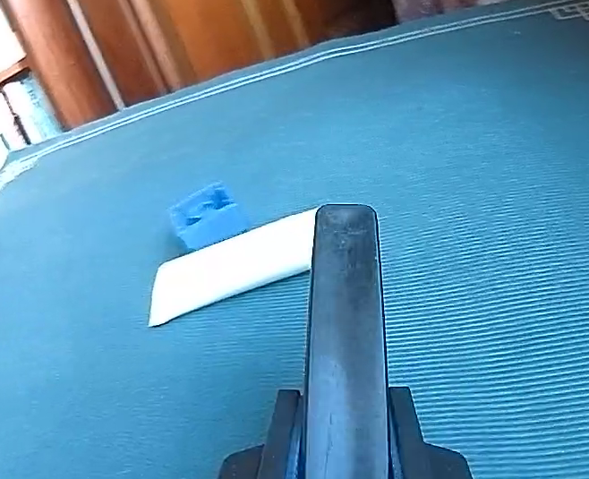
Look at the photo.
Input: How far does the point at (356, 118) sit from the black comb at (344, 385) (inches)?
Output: roughly 11.0 inches
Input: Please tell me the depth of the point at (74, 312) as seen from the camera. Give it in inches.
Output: roughly 11.7 inches
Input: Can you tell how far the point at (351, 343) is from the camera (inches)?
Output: roughly 4.3 inches
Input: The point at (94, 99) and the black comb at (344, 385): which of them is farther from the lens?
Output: the point at (94, 99)
